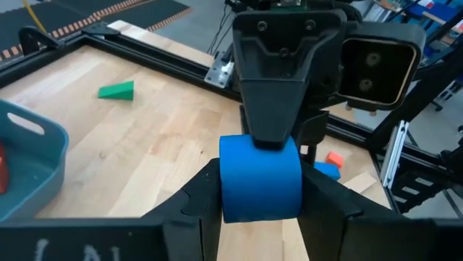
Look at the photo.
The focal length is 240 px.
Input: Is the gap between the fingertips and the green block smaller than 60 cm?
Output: Yes.
